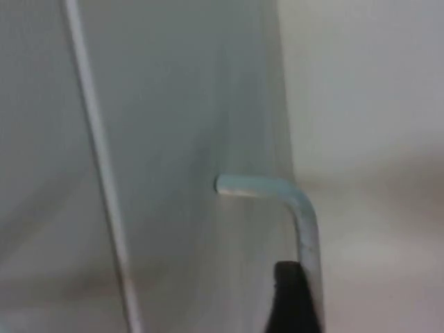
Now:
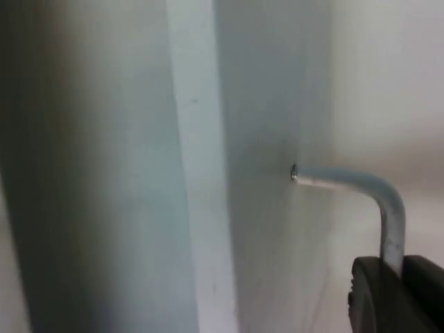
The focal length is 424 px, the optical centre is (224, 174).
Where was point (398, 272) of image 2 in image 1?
on the gripper
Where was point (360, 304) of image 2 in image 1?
on the gripper
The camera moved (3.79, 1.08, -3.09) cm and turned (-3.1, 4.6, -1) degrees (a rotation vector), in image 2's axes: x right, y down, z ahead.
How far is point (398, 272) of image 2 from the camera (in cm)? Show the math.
In image 1: it moves with the camera, so can't triangulate
Estimated depth ≈ 11.0 cm
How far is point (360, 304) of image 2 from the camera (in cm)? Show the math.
In image 1: it moves with the camera, so can't triangulate
Estimated depth ≈ 11.2 cm
